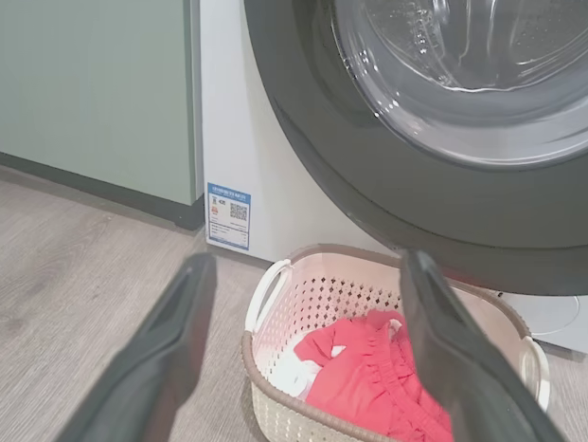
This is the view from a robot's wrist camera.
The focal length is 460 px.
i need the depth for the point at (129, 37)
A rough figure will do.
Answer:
I'd say 24 inches.
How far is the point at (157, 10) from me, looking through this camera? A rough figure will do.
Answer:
The camera is 23 inches from the point at (157, 10).
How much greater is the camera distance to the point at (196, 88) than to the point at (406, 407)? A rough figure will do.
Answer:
The point at (196, 88) is farther by 5 inches.
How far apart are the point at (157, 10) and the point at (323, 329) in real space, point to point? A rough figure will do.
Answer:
It's about 18 inches.
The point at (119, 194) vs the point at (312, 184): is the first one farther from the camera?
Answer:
Yep.
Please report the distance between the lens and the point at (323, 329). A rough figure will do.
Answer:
Depth: 25 inches.
